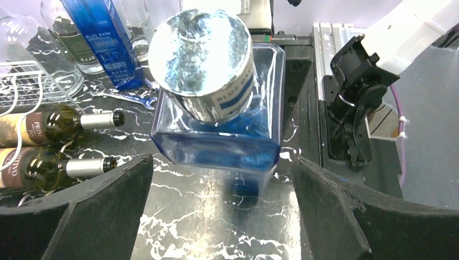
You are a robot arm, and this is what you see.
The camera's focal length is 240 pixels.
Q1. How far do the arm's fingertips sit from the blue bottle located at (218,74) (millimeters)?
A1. 83 millimeters

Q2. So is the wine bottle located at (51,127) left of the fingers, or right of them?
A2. Left

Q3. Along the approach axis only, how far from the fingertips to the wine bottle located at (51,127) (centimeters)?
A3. 17.9 centimeters

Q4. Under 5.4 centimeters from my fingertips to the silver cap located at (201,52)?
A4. No

